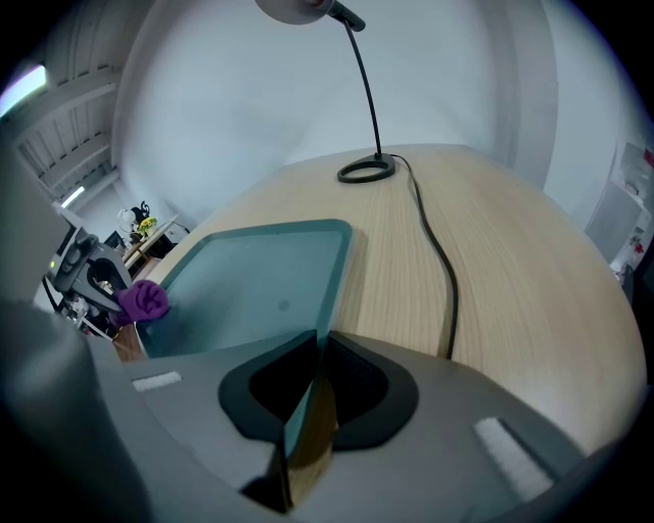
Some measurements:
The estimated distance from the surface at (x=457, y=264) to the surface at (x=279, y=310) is 172mm.
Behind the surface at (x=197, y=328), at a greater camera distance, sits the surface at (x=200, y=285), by 46mm.
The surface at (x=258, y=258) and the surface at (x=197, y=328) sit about 115mm from each other.
